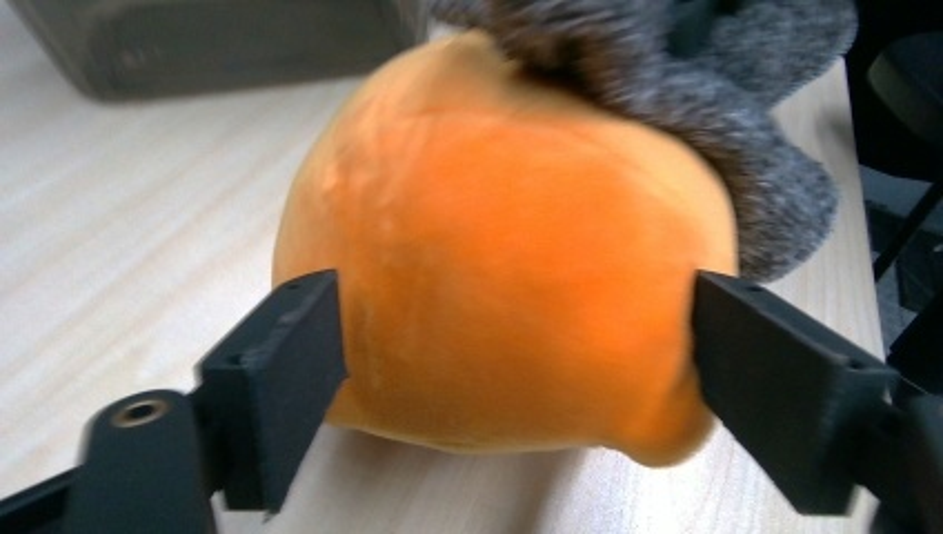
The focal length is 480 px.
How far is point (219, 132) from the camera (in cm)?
24.9
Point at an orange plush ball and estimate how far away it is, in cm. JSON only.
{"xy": [514, 219], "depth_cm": 8.1}
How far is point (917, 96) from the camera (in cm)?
23.9
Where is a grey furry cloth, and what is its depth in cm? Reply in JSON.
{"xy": [594, 41], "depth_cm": 8.8}
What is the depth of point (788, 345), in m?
0.069
